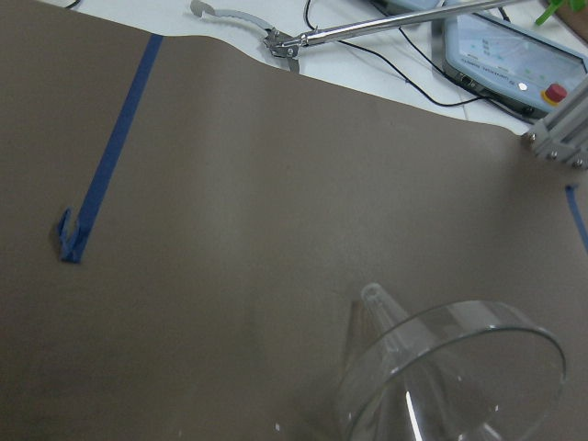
(1) From where this photo was taken, how far away is the surface at (447,256) in centimeters? Leave out the unit.
Solution: 31.6
(2) From where this photo was taken, how far away is the surface at (224,404) in centimeters? Leave out the unit.
Solution: 21.7
(3) From where this photo was taken, how far away is the surface at (454,403) in centimeters? Leave out the unit.
Solution: 25.4
(4) From where this photo was taken, how far away is the surface at (322,267) in centimeters? Leave out the unit.
Solution: 27.9
(5) From where this photo was taken, how far away is the surface at (502,74) in centimeters? Leave out the unit.
Solution: 63.7
(6) From where this photo was taken, how far away is the surface at (560,306) in centimeters? Leave out the unit.
Solution: 32.3
